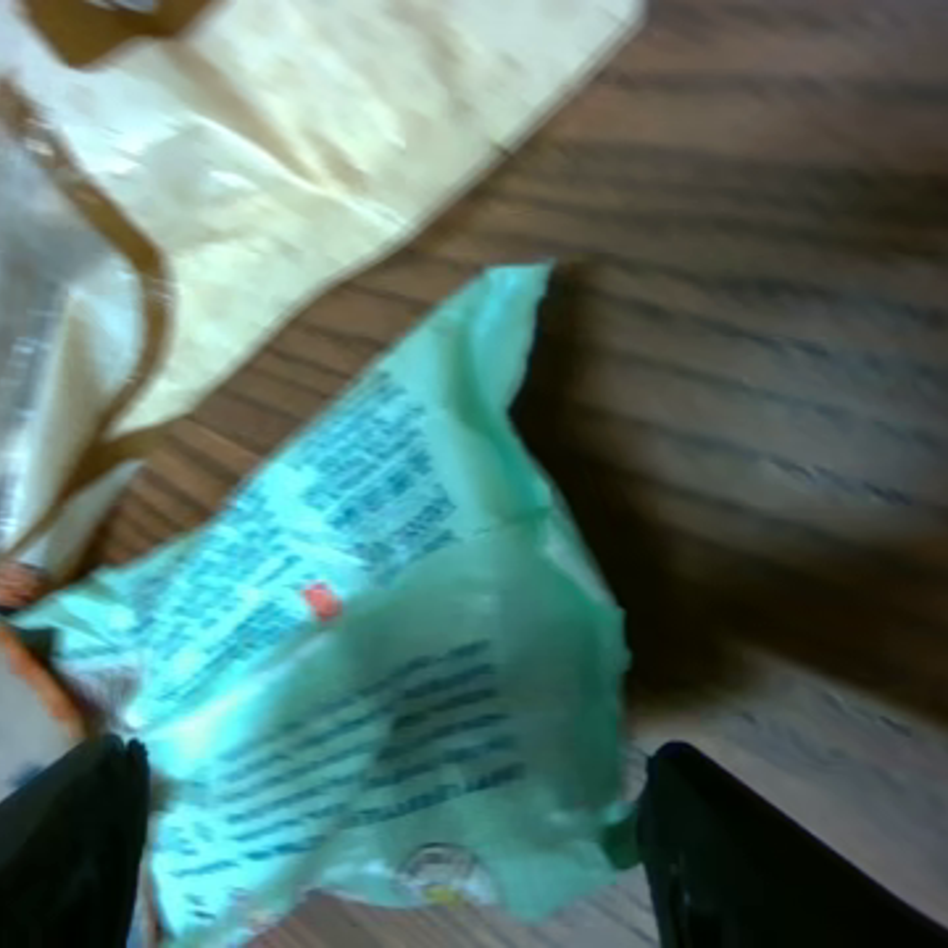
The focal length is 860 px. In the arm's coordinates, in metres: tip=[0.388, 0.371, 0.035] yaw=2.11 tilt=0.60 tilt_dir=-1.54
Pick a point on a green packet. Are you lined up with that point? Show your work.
Green packet: at (356, 657)
Going straight down, the gripper lands at: (422, 763)
Gap right in the image: about -0.010 m
Gap up in the image: about 0.011 m
Image right, in the arm's axes = (cos(yaw), sin(yaw)) = (cos(2.11), sin(2.11)) = (-0.513, 0.858)
Image up, in the arm's axes = (-sin(yaw), cos(yaw)) = (-0.858, -0.513)
Move = gap right * image right + gap up * image up = -0.010 * (-0.513, 0.858) + 0.011 * (-0.858, -0.513) = (-0.004, -0.014) m
Target = tip + move = (0.388, 0.371) + (-0.004, -0.014) = (0.384, 0.357) m
Distance to move = sqrt((-0.004)^2 + (-0.014)^2) = 0.015 m
Lined up (within 0.02 m)? 0.015 < 0.02, so yes
